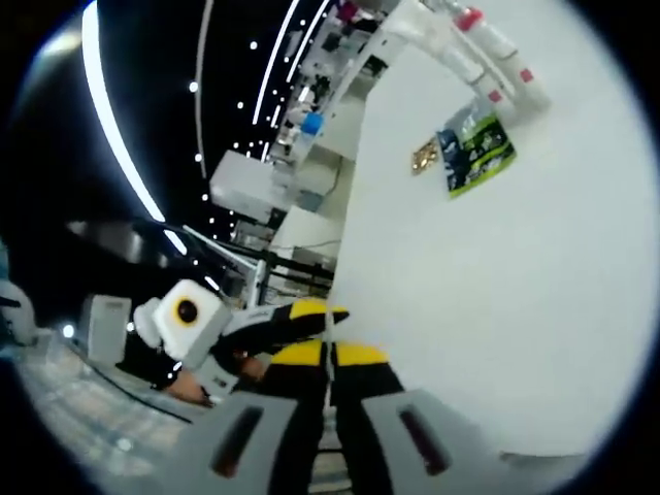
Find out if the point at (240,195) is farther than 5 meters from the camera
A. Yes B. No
B.
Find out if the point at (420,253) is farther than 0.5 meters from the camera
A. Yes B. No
B.
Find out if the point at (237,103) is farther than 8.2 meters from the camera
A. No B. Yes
A.
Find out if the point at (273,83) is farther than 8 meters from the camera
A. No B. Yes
A.
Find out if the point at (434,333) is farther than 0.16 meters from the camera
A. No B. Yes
B.
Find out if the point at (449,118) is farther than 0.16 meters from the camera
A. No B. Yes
B.
